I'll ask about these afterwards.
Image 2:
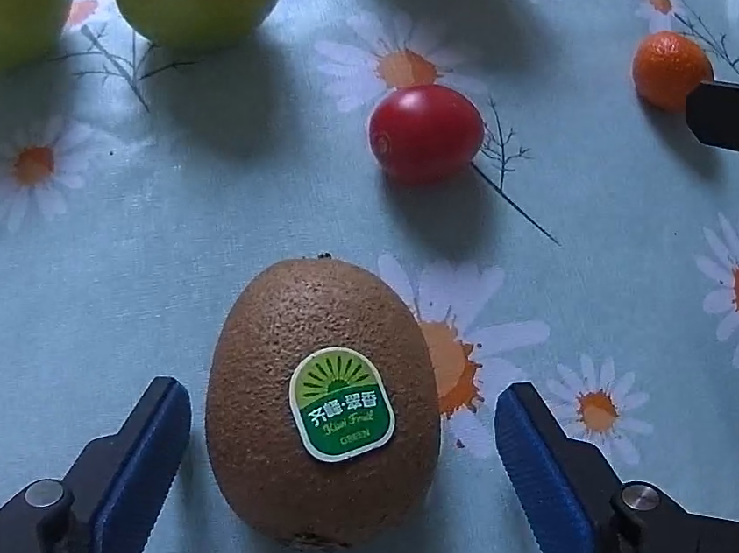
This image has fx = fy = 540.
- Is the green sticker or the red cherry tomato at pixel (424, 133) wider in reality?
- the red cherry tomato
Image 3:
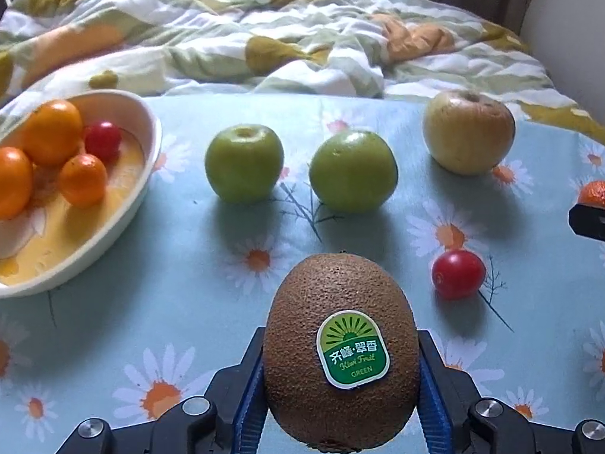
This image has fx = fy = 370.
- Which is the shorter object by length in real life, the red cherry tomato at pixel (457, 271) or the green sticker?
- the green sticker
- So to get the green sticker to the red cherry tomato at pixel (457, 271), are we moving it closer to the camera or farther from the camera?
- farther
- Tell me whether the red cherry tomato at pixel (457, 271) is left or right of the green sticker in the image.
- right
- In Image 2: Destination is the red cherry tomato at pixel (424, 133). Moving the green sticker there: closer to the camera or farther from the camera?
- farther
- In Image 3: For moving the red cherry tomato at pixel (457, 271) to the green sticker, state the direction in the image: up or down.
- down
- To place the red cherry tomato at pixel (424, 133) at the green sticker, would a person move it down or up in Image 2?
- down
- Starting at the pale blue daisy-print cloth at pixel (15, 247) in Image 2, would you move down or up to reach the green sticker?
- down
